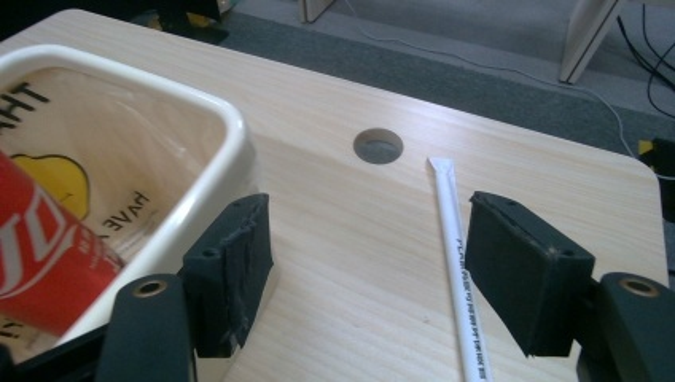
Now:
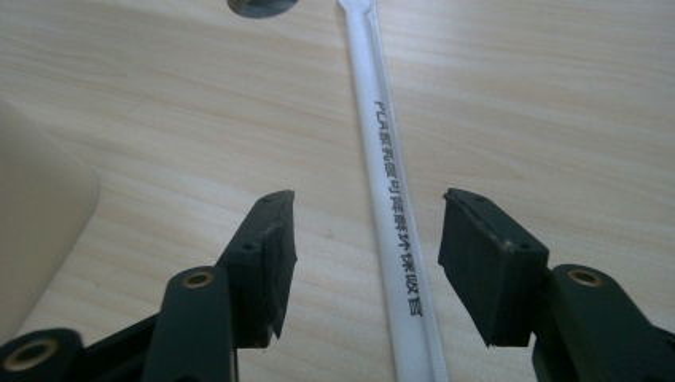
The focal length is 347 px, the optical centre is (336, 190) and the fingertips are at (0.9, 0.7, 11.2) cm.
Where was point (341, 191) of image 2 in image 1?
[433, 293]
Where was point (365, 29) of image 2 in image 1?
[448, 184]
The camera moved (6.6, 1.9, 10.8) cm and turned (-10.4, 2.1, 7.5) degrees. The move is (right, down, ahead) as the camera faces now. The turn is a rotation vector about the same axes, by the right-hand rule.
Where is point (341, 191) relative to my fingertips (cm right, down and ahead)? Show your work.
In image 1: (433, 293)
Lens distortion: small
Without the rotation = (433, 293) rotated by (10.4, -2.1, -7.5) degrees = (425, 215)
Shift in x = 425 - 341 = 84 px
Pixels from centre = 425 - 336 = 89 px
Depth = (focal length * move right - pixels from centre * move ahead) / shift = (347 * 6.6 - 89 * 10.8) / 84 = (2290.2 - 961.2) / 84 = 1329 / 84 = 15.8 cm
Right of the camera = (x - centre x) * depth / focal length = (341 - 336) * 15.8 / 347 = 0.2 cm
Down from the camera = (y - centre y) * depth / focal length = (191 - 190) * 15.8 / 347 = 0.0 cm
Offset = (right, down, depth) - fingertips = (0.2, 0.0, 15.8) - (0.9, 0.7, 11.2) = (-0.7, -0.7, 4.6) cm
Between the fingers? no
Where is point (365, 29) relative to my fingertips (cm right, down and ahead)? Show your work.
In image 1: (448, 184)
Lens distortion: small
Without the rotation = (448, 184) rotated by (10.4, -2.1, -7.5) degrees = (431, 107)
Shift in y = 107 - 29 = 78 px
Pixels from centre = 107 - 190 = -83 px
Depth = (focal length * move down - pixels from centre * move ahead) / shift = (347 * 1.9 - (-83) * 10.8) / 78 = (659.3 - (-896.4)) / 78 = 1555.7 / 78 = 19.9 cm
Right of the camera = (x - centre x) * depth / focal length = (365 - 336) * 19.9 / 347 = 1.7 cm
Down from the camera = (y - centre y) * depth / focal length = (29 - 190) * 19.9 / 347 = -9.2 cm
Offset = (right, down, depth) - fingertips = (1.7, -9.2, 19.9) - (0.9, 0.7, 11.2) = (0.8, -9.9, 8.7) cm
Between the fingers? no
